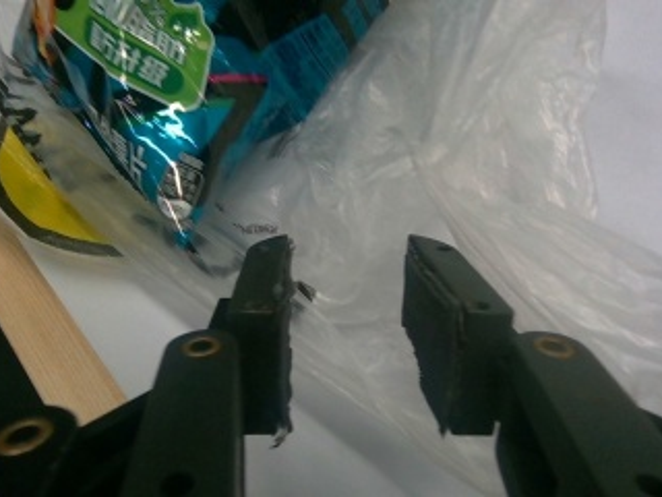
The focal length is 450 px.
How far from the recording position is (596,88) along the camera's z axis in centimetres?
18.8

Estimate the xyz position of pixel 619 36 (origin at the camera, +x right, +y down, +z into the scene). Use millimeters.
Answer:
(122, -90, 196)

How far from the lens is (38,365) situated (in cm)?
18.2

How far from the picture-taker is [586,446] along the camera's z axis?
5.2cm

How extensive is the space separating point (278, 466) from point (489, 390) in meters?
0.096

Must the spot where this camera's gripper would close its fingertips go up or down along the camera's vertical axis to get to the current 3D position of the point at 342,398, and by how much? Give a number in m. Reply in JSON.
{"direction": "down", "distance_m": 0.043}

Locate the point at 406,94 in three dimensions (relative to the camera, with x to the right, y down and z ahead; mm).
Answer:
(32, -66, 192)

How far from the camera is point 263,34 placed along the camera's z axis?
0.488ft

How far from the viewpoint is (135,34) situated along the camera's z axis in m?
0.130

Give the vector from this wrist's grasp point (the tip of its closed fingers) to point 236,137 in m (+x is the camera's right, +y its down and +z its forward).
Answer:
(-0.033, -0.041, 0.027)

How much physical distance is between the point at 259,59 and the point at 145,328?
0.351ft

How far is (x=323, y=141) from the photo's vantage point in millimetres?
184

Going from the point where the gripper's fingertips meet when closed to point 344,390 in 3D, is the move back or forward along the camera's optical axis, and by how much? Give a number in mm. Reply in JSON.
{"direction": "forward", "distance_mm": 36}

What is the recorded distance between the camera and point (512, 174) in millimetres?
182

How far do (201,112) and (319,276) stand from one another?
0.230 feet

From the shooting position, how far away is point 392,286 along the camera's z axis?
16.5 centimetres

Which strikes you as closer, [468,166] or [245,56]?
[245,56]

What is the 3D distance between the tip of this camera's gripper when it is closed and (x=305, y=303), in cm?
5.2

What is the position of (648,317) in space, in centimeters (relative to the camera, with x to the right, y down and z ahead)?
(10.6, 2.3, 15.4)

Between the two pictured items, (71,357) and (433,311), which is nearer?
(433,311)

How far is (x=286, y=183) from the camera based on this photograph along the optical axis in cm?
17.6

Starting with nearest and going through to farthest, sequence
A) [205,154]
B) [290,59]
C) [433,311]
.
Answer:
[433,311] < [205,154] < [290,59]

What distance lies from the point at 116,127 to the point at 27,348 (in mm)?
118

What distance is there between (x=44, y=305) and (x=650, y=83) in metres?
0.272

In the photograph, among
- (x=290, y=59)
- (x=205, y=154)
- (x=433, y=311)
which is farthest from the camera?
(x=290, y=59)

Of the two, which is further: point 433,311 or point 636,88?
point 636,88

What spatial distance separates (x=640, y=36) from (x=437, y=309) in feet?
0.613
